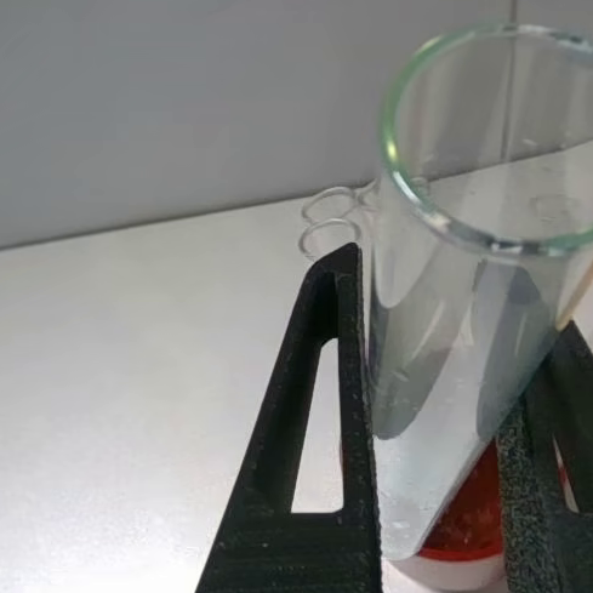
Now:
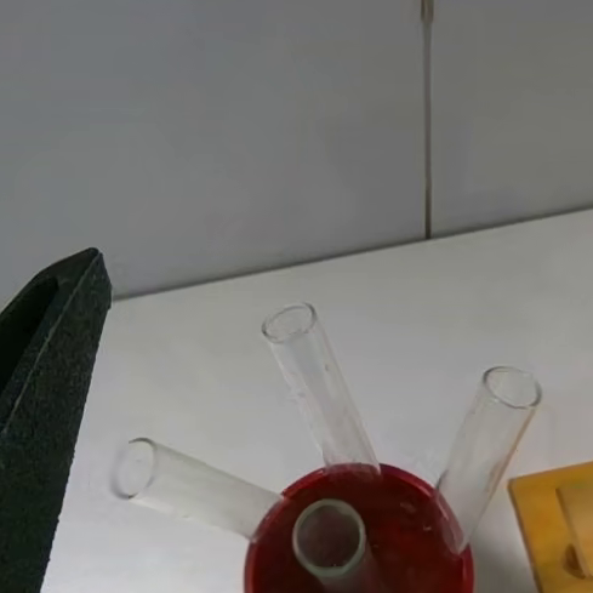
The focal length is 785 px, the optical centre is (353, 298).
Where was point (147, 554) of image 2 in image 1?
[218, 462]
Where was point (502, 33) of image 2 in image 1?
out of view
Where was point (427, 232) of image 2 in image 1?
[502, 156]
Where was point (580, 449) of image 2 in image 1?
out of view
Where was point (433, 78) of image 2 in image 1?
out of view
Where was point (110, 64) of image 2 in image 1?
out of view
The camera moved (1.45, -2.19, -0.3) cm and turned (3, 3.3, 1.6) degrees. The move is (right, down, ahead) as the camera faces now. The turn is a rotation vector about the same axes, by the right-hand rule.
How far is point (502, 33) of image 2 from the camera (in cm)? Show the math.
Match in image 1: out of view, so can't triangulate
Depth by eye ~ 35.1 cm
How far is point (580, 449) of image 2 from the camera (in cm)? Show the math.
Match in image 1: out of view, so can't triangulate
Depth by eye ~ 38.9 cm
